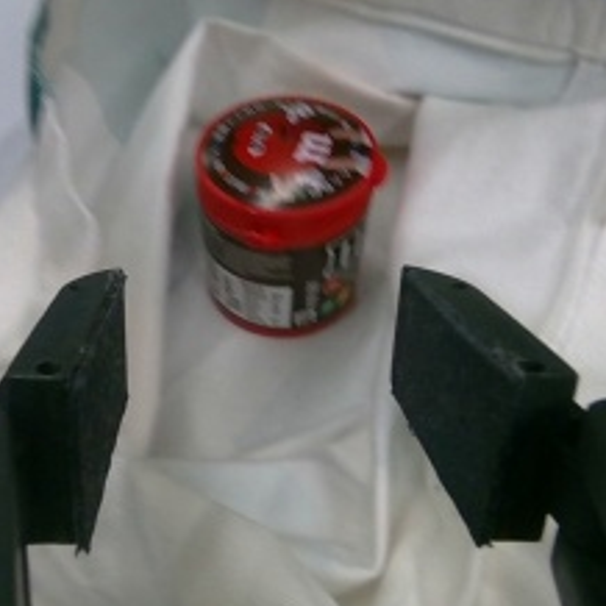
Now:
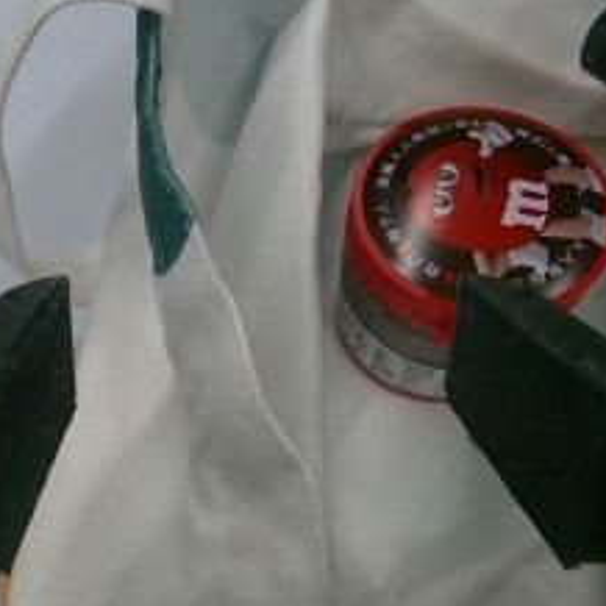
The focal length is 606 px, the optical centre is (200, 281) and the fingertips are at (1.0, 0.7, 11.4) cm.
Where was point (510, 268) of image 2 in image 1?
[297, 185]
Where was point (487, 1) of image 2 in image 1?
[323, 41]
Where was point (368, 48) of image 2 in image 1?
[239, 74]
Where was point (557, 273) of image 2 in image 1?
[331, 191]
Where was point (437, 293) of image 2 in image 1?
[245, 201]
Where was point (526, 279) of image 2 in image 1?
[307, 193]
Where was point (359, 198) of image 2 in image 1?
[201, 147]
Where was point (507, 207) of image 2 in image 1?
[299, 148]
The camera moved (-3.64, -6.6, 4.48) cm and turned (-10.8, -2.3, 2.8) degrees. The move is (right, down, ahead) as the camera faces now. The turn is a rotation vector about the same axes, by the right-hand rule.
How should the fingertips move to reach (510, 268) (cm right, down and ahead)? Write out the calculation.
Same point in image 1: (297, 185)
Lens distortion: small
With the camera's turn undone = (297, 185) rotated by (10.8, 2.3, -2.8) degrees = (320, 56)
Parallax in y = 56 - 268 = -212 px
Pixels from centre = 56 - 281 = -225 px
Depth = (focal length · move down - pixels from centre · move ahead) / parallax = (606 · (-6.6) - (-225) · 4.48) / (-212) = (-3999.6 - (-1008)) / (-212) = -2991.6 / (-212) = 14.1 cm
Right of the camera = (x - centre x) · depth / focal length = (510 - 200) · 14.1 / 606 = 7.2 cm
Down from the camera = (y - centre y) · depth / focal length = (268 - 281) · 14.1 / 606 = -0.3 cm
Offset = (right, down, depth) - fingertips = (7.2, -0.3, 14.1) - (1.0, 0.7, 11.4) = (6.2, -1.0, 2.7) cm
Between the fingers? no
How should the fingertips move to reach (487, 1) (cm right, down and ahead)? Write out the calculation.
Same point in image 1: (323, 41)
Lens distortion: small
With the camera's turn undone = (323, 41) rotated by (10.8, 2.3, -2.8) degrees = (346, -114)
Parallax in x = 346 - 487 = -141 px
Pixels from centre = 346 - 200 = 146 px
Depth = (focal length · move right - pixels from centre · move ahead) / parallax = (606 · (-3.64) - 146 · 4.48) / (-141) = (-2205.84 - 654.08) / (-141) = -2859.92 / (-141) = 20.3 cm
Right of the camera = (x - centre x) · depth / focal length = (487 - 200) · 20.3 / 606 = 9.6 cm
Down from the camera = (y - centre y) · depth / focal length = (1 - 281) · 20.3 / 606 = -9.4 cm
Offset = (right, down, depth) - fingertips = (9.6, -9.4, 20.3) - (1.0, 0.7, 11.4) = (8.6, -10.1, 8.9) cm
Between the fingers? no
